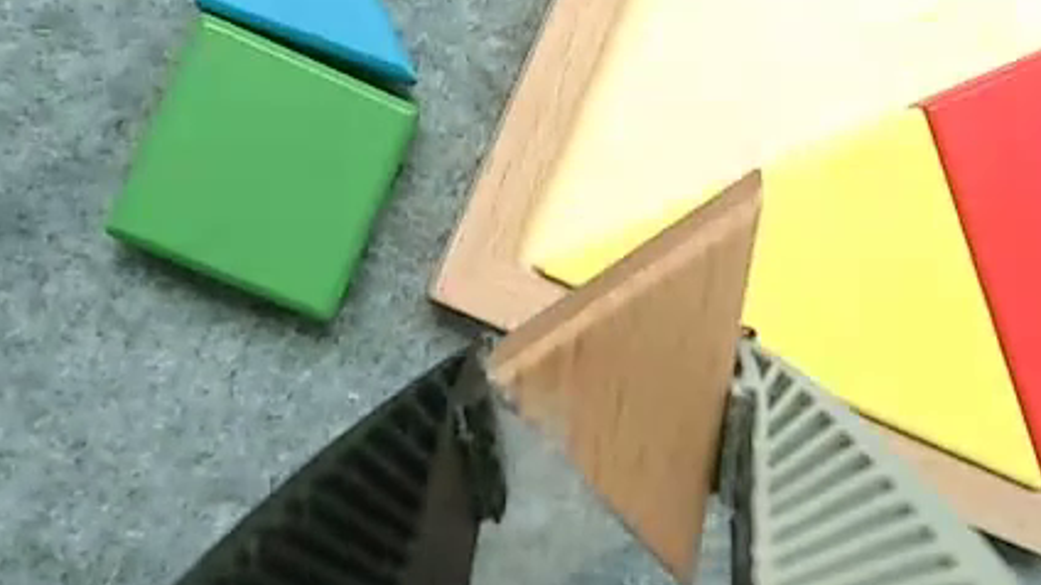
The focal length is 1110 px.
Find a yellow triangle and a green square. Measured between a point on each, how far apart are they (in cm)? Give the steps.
Yellow triangle: pixel (865, 291), depth ≈ 18.1 cm
Green square: pixel (271, 156), depth ≈ 16.3 cm
Difference across the image ≈ 9.4 cm
Depth difference = 18.1 - 16.3 = 1.8 cm
Distance = sqrt(difference across the image^2 + depth difference^2) = sqrt(9.4^2 + 1.8^2) = 9.6 cm
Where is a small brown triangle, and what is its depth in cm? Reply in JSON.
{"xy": [619, 367], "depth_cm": 11.1}
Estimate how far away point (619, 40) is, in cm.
17.8
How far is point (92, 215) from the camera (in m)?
0.168
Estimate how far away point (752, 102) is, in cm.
18.3
